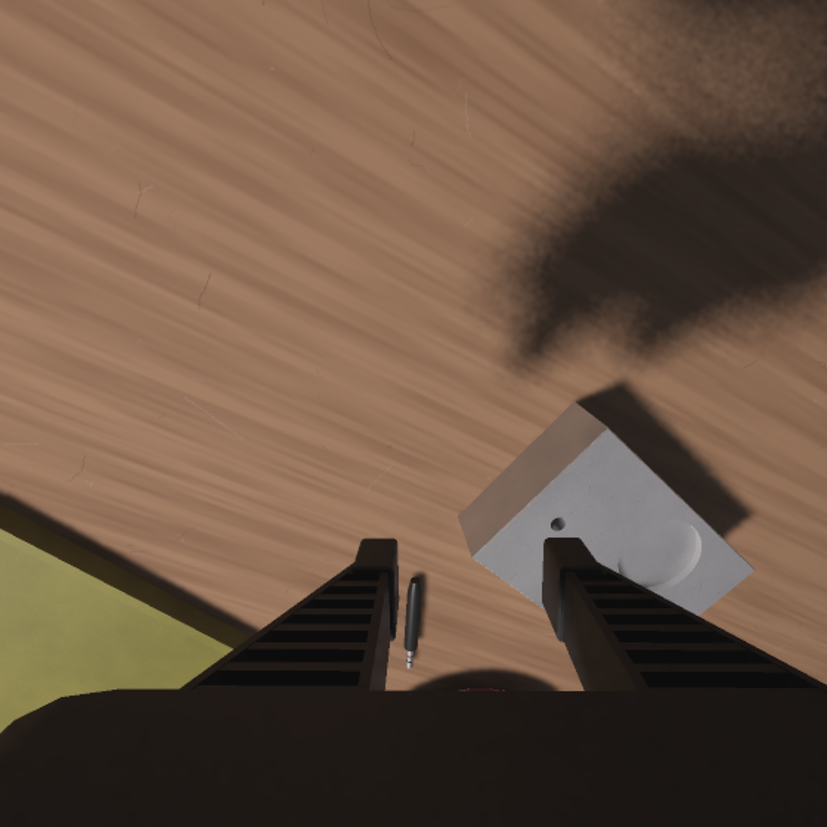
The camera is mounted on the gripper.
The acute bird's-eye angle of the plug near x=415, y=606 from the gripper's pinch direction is 85 degrees.
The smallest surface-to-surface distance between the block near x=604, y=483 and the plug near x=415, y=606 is 3.6 cm.
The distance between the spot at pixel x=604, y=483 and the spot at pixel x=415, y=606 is 10.9 cm.
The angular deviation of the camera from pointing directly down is 21 degrees.
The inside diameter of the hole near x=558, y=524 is 0.6 cm.
